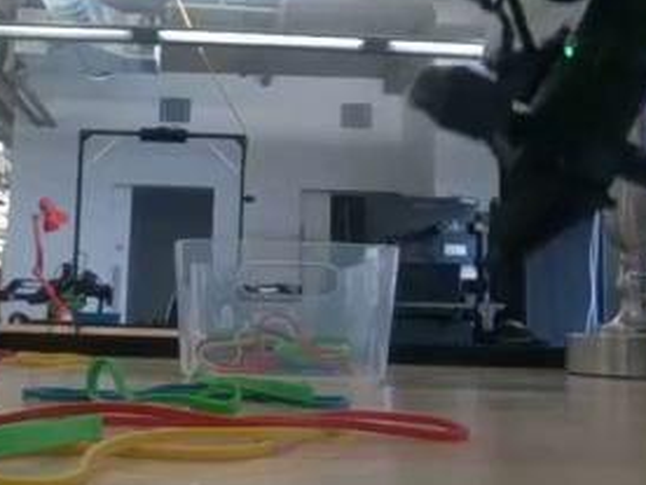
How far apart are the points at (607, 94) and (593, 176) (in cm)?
5.6
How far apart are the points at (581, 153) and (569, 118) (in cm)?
2.9
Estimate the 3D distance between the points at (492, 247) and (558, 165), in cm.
6.4
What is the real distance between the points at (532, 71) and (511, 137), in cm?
4.7
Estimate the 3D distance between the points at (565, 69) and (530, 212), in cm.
8.3
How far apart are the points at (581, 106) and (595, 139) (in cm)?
2.0
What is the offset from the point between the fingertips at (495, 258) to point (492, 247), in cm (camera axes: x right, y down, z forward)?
-0.4, -0.8, -0.6
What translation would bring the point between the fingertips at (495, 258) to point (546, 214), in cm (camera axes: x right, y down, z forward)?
1.9, -2.7, -3.3
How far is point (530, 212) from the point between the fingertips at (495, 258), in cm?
5.0
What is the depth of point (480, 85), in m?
0.441
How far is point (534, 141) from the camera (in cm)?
42.7
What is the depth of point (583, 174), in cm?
44.9
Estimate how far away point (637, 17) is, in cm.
39.7
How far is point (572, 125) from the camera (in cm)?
41.9
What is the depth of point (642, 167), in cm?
46.0
